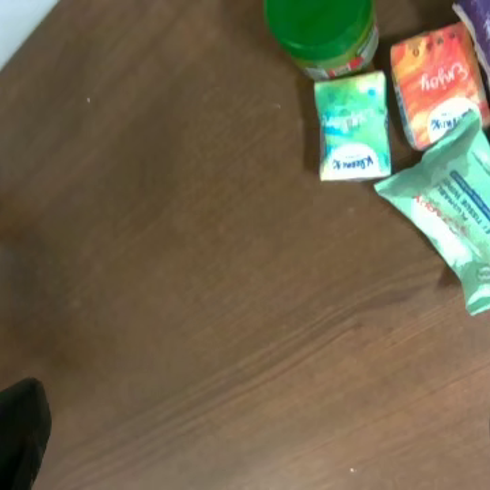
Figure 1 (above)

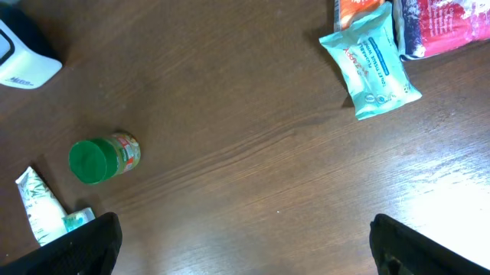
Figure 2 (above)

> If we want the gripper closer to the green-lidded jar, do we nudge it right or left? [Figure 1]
right
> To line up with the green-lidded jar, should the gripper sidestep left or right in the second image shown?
left
